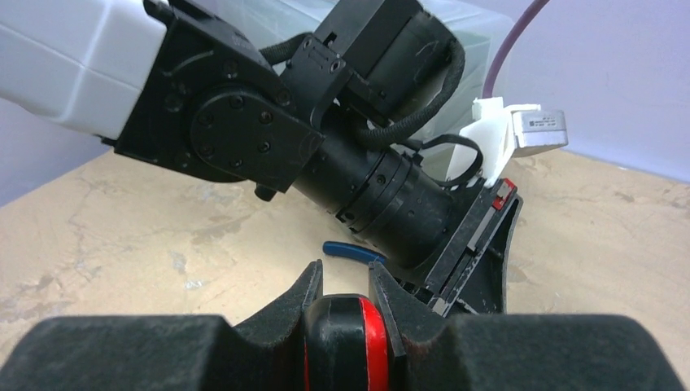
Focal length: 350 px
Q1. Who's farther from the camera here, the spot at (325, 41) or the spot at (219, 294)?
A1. The farther one is the spot at (219, 294).

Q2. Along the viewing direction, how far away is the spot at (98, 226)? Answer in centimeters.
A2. Looks like 43.5cm.

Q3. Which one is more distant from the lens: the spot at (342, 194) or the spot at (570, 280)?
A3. Looks like the spot at (570, 280).

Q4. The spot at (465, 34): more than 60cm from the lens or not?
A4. no

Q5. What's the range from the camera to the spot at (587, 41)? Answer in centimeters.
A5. I'd estimate 46.9cm.

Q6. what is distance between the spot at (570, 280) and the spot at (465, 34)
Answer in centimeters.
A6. Just about 26.7cm.

